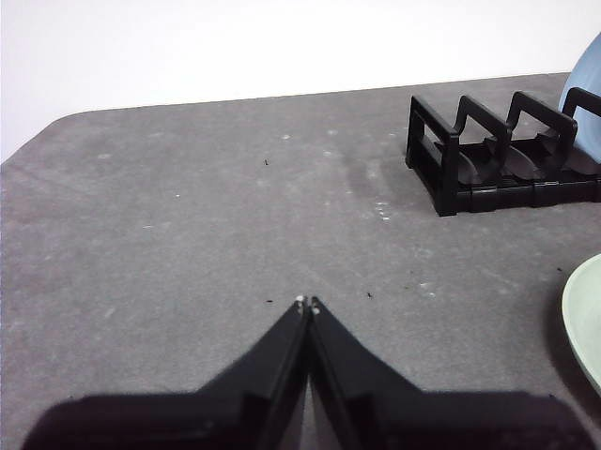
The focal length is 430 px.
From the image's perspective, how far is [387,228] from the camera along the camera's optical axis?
1.253ft

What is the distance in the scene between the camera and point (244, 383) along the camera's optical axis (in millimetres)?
81

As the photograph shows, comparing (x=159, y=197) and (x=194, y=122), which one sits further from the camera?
(x=194, y=122)

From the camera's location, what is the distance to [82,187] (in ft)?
1.574

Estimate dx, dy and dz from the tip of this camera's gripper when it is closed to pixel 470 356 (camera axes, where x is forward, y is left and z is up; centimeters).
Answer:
(12.9, -10.0, -5.3)

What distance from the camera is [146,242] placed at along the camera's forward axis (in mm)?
380

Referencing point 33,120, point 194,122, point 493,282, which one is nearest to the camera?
point 493,282

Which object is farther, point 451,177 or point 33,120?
point 33,120

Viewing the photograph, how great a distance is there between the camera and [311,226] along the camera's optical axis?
390 mm

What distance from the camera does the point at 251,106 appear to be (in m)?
0.702

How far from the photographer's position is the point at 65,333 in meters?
0.293

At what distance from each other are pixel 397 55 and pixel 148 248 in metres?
0.567

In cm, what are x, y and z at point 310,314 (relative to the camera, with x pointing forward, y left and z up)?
(11.6, -0.1, -2.4)

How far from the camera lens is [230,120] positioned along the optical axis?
648 millimetres

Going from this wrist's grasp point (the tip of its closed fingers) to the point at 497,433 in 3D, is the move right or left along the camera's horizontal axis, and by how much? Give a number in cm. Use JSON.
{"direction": "right", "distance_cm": 2.3}

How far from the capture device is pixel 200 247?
0.370m

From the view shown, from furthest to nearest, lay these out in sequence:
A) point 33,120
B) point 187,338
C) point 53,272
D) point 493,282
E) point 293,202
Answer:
1. point 33,120
2. point 293,202
3. point 53,272
4. point 493,282
5. point 187,338

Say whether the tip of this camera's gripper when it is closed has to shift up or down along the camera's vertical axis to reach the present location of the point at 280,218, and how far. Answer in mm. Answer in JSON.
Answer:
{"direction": "up", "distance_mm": 33}

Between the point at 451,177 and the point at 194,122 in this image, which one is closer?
the point at 451,177

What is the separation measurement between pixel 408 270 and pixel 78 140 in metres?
0.510

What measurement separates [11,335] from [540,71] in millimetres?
883

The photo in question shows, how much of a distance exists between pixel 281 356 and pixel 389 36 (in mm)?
733

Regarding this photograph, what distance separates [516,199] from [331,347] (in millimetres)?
360

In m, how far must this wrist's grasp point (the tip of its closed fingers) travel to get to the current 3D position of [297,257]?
0.219

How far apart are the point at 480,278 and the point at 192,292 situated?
0.710ft

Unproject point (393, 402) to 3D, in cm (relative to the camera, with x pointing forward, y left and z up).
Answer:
(5.5, -1.1, -2.3)

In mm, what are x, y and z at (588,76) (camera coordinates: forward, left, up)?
(471, -310, 165)
